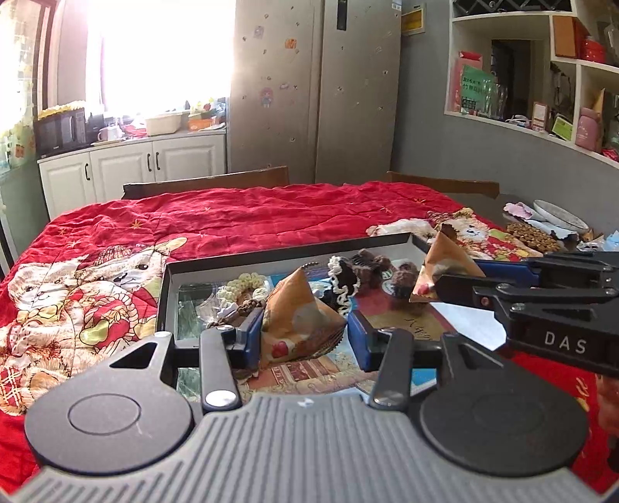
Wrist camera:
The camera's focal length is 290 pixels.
Operator: Tell me the distance from the camera to the spot at pixel 378,91.
Robot: 4.5ft
Operator: Camera distance of the spot at pixel 465,101?
Robot: 3.4ft
Operator: Give the 3D distance separating the spot at pixel 465,101 and the spot at pixel 231,117.
Robot: 3.6ft
Operator: The spot at pixel 168,144 is how far from the camera?
Robot: 5.0ft
Operator: Depth comparison between the spot at pixel 479,118 and the spot at pixel 373,78: which is farther?
Robot: The spot at pixel 373,78
Operator: Estimate the real-world distance between the spot at pixel 484,60 and the spot at pixel 373,78.
Robot: 2.1ft
